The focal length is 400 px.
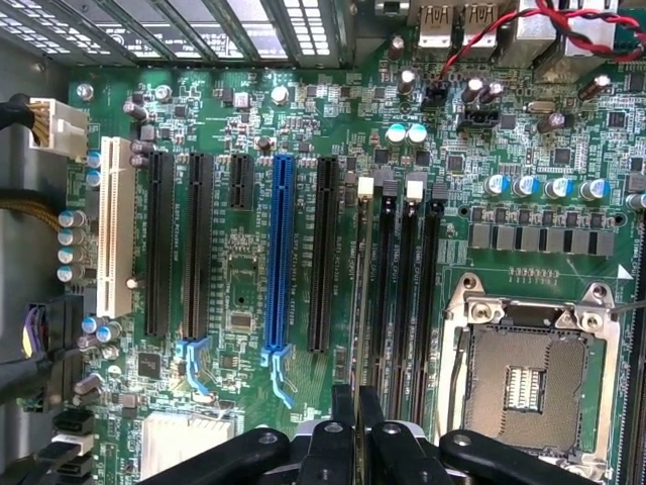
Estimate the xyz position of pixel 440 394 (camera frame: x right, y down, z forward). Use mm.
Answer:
(56, 69, 186)

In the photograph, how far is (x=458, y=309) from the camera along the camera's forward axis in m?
0.182

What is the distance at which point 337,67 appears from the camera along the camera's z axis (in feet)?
0.606

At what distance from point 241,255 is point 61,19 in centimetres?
12.0

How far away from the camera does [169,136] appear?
196mm

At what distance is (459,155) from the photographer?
0.594ft

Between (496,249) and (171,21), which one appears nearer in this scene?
(171,21)

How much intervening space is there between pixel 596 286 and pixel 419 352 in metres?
0.084

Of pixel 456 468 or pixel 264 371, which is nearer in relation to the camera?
pixel 456 468

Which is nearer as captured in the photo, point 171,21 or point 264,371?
point 171,21

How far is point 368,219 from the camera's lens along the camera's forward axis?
0.180 metres

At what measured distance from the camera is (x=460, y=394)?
18.5 cm

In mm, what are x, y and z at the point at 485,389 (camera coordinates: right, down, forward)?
(76, 66, 183)

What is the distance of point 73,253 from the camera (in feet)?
0.647

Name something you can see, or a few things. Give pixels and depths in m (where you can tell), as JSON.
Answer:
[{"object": "ram", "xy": [359, 303], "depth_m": 0.187}, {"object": "red-and-black twisted wire", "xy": [489, 25]}, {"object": "motherboard", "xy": [243, 303], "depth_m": 0.197}]

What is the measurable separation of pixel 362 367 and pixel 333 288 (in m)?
0.040

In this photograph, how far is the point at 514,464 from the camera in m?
0.085

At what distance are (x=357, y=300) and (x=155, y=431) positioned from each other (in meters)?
0.120
